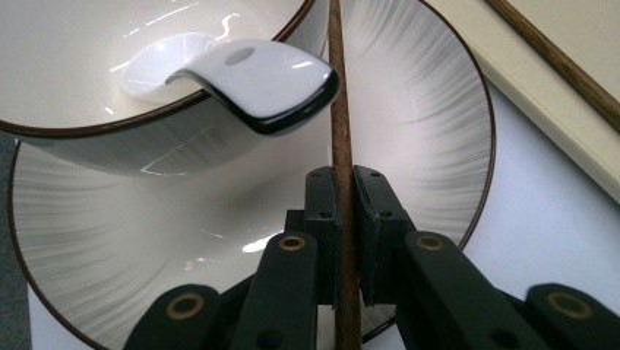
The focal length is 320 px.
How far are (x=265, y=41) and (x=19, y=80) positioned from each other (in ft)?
0.31

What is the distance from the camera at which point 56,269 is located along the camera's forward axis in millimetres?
107

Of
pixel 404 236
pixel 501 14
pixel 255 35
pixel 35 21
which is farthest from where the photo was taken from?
pixel 501 14

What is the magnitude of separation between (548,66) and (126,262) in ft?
0.68

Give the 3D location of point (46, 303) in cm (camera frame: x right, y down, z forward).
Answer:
(-8.3, 4.1, 9.9)

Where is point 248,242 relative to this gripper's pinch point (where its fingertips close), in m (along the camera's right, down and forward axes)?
(-0.034, 0.020, 0.013)

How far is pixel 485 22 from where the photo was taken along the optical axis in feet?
0.54

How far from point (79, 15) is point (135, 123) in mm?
84

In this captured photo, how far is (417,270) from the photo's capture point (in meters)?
0.06

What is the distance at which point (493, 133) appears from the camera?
0.11 m

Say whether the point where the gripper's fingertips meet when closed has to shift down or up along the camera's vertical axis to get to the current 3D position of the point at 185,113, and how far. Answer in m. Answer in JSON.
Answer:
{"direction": "up", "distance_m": 0.022}

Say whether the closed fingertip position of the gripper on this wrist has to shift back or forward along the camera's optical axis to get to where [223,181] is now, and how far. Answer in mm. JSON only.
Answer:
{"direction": "forward", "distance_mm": 25}

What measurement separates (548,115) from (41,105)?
0.625ft

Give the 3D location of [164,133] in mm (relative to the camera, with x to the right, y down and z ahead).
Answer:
(-35, -10, 76)

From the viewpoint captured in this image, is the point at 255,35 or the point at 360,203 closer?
the point at 360,203

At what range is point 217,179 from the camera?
139 mm

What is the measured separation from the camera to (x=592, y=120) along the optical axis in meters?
0.14

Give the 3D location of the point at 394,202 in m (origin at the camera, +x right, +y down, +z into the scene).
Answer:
(0.022, 0.007, 0.082)

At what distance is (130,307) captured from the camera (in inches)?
4.42

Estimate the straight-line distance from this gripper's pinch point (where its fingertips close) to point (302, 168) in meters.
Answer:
0.03

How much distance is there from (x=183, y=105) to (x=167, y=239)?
7.8cm

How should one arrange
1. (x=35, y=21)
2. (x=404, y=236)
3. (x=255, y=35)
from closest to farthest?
1. (x=404, y=236)
2. (x=35, y=21)
3. (x=255, y=35)

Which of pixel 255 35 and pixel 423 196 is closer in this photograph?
pixel 423 196

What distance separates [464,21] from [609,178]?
101 mm

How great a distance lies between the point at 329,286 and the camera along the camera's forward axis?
77 millimetres

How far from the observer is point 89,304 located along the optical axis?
0.348 ft

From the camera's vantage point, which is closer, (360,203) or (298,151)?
(360,203)
